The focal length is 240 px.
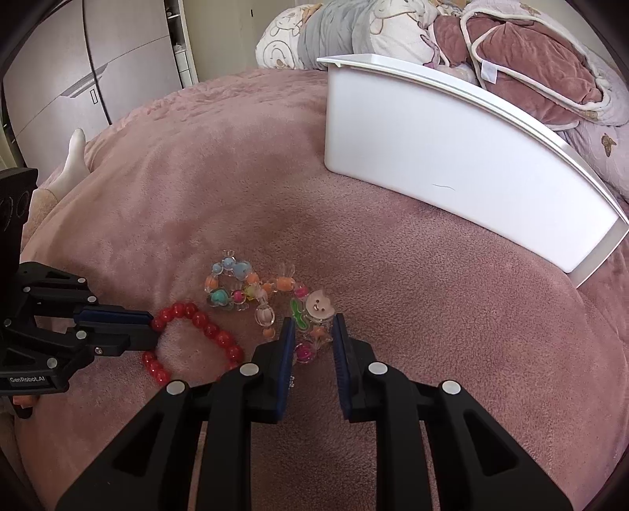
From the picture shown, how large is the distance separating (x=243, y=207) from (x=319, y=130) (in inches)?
5.19

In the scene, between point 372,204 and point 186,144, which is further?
point 186,144

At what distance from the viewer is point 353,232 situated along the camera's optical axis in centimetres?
16.3

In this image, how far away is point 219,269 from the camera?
0.143m

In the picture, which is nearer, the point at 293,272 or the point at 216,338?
the point at 216,338

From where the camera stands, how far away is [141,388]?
0.326 ft

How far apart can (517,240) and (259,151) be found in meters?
0.250

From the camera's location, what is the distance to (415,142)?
0.143 m

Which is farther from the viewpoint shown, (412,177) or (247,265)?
(412,177)

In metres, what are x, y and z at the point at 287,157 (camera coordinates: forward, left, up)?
(0.207, 0.024, 0.095)

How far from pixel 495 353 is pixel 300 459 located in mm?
118

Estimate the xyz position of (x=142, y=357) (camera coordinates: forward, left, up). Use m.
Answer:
(0.112, 0.106, -0.059)

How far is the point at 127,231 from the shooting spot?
6.01 inches

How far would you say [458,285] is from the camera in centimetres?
13.4

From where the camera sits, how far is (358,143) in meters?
0.164

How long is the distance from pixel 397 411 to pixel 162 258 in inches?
6.63

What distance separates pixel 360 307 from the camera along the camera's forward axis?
0.132 metres

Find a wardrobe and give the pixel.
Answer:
(98, 59)
